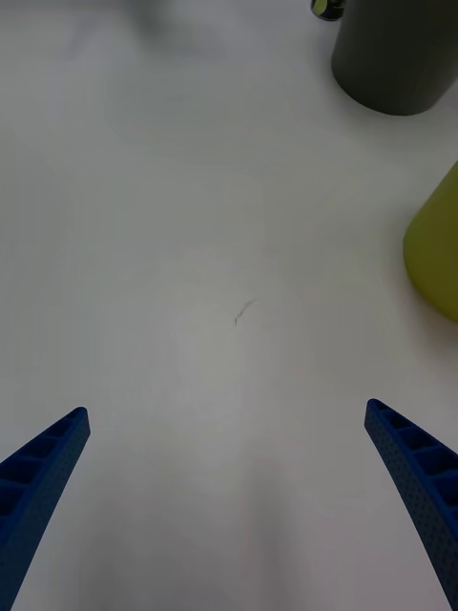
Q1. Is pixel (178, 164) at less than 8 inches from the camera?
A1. no

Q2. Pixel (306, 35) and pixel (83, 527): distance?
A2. Somewhere around 25.8 inches.

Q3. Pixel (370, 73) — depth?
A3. About 18.0 inches from the camera.

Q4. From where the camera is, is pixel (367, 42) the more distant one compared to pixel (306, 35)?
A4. no

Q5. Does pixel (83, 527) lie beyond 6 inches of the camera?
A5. yes

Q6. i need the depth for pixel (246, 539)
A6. Around 11.3 inches.

